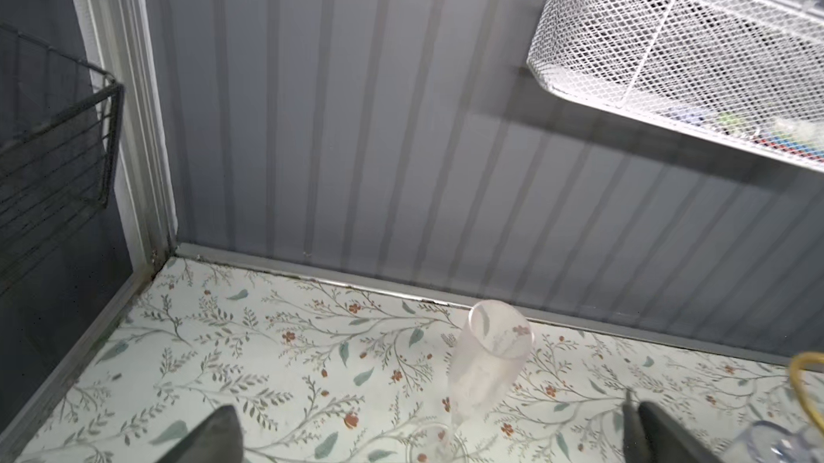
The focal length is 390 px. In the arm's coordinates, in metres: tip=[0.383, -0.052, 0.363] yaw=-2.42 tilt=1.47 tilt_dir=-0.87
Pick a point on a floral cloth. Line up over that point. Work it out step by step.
Floral cloth: at (326, 359)
Where the gripper would land: below the picture
Offset right in the picture ~ -0.051 m
Offset up in the picture ~ 0.260 m
Picture right, in the arm's axes = (cos(yaw), sin(yaw)) = (cos(-2.42), sin(-2.42)) = (-0.751, -0.661)
Picture up, in the arm's axes = (-sin(yaw), cos(yaw)) = (0.661, -0.751)
Move = offset right * picture right + offset up * picture up = -0.051 * (-0.751, -0.661) + 0.260 * (0.661, -0.751) = (0.210, -0.162) m
New position = tip + move = (0.383, -0.052) + (0.210, -0.162) = (0.593, -0.214) m
Length of the move = sqrt(0.210**2 + (-0.162)**2) = 0.265 m
Lined up before the move (within 0.02 m)? 0.265 >= 0.02, so no
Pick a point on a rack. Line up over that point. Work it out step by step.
Rack: at (665, 45)
Where the gripper would land: below the picture
Offset right in the picture ~ 0.181 m
Offset up in the picture ~ 0.277 m
Picture right, in the arm's axes = (cos(yaw), sin(yaw)) = (cos(-2.42), sin(-2.42)) = (-0.751, -0.661)
Picture up, in the arm's axes = (-sin(yaw), cos(yaw)) = (0.661, -0.751)
Move = offset right * picture right + offset up * picture up = 0.181 * (-0.751, -0.661) + 0.277 * (0.661, -0.751) = (0.047, -0.328) m
New position = tip + move = (0.383, -0.052) + (0.047, -0.328) = (0.430, -0.380) m
Length of the move = sqrt(0.047**2 + (-0.328)**2) = 0.331 m
Lined up before the move (within 0.02 m)? 0.331 >= 0.02, so no
